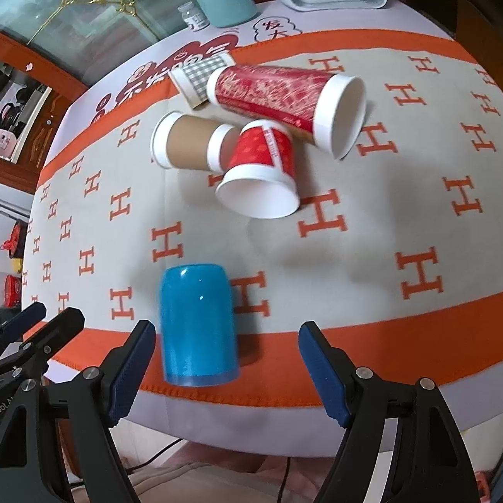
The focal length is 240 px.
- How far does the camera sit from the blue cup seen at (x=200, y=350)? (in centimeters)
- About 18.7 cm.
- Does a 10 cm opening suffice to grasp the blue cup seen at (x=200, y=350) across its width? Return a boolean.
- True
